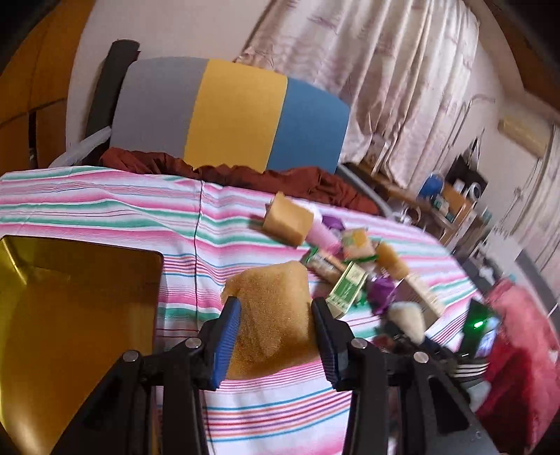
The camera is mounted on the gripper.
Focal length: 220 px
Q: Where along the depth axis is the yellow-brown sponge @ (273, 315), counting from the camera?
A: About 11.1 cm from the camera.
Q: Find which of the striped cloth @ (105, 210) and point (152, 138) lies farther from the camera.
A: Probably point (152, 138).
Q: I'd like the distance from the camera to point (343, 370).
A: I'd estimate 6.4 cm.
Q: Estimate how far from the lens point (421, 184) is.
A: Close to 150.3 cm.
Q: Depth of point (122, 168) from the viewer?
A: Close to 38.4 cm.
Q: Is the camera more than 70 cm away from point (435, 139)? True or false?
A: True.
